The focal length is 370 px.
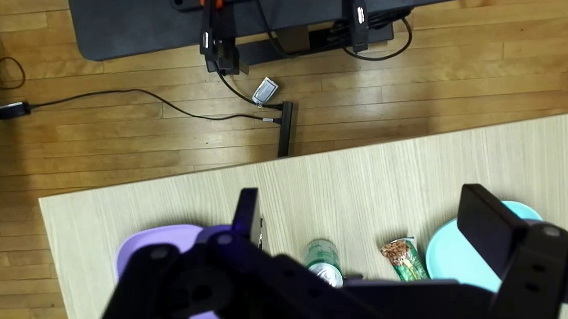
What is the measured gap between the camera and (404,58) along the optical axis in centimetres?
125.4

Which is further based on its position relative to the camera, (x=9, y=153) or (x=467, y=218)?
(x=9, y=153)

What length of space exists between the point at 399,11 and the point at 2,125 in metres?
1.50

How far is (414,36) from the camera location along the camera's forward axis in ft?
4.08

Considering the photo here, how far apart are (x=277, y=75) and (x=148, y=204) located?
79.8 cm

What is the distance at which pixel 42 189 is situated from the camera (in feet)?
4.68

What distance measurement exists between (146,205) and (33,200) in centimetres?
109.6

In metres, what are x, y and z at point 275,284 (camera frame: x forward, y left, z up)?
(0.086, 0.002, -0.029)

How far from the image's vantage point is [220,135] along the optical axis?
1342 mm

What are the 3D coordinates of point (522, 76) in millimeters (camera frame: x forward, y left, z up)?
(1231, -799, 277)

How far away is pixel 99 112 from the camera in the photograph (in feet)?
4.50

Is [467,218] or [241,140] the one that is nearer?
[467,218]

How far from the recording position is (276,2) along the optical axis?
1.652 feet

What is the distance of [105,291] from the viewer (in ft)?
2.12

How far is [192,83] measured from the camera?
1327 millimetres

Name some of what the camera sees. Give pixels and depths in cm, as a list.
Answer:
- purple plate (157, 235): 62.1 cm

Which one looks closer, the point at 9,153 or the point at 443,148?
the point at 443,148

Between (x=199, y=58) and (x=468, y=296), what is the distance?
4.368 ft
